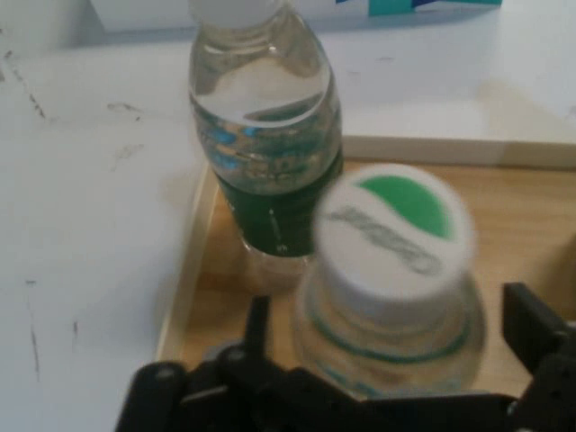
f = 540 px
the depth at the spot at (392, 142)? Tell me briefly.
The camera is 33.3 cm from the spot at (392, 142).
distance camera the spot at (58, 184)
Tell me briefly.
36.7 cm from the camera.
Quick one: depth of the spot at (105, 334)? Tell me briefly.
Maybe 31.2 cm.
